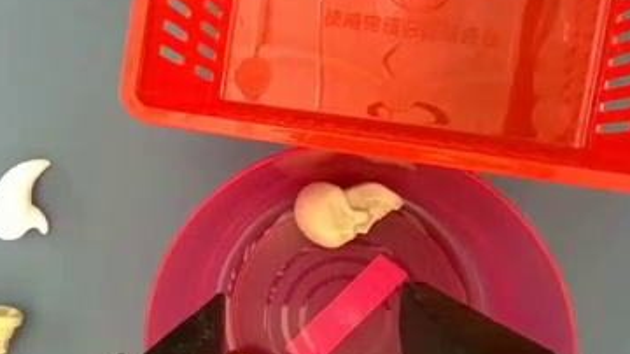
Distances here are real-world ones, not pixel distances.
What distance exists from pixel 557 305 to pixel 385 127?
0.070m

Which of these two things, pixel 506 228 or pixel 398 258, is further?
pixel 398 258

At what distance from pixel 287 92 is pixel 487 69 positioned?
6.7 centimetres

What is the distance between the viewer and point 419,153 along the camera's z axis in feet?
0.466

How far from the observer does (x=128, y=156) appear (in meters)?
0.202

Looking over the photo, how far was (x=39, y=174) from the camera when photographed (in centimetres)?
19.9

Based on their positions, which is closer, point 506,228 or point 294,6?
point 506,228

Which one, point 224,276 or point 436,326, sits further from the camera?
point 224,276

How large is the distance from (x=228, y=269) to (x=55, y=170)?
0.076 metres

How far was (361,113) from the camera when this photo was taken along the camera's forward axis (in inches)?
7.83

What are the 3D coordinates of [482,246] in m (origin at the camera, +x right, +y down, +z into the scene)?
(0.051, 0.022, 0.183)

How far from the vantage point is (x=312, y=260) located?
199 millimetres

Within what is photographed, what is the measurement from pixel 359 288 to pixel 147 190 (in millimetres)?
83

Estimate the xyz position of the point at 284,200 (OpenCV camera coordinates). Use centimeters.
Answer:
(-1.1, 0.8, 19.2)

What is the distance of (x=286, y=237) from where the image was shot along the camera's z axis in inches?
7.79

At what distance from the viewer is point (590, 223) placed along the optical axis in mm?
200

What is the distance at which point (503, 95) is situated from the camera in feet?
0.651

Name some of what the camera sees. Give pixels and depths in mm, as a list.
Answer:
- pink strip (347,311): 198 mm
- pink bowl (504,269): 177 mm
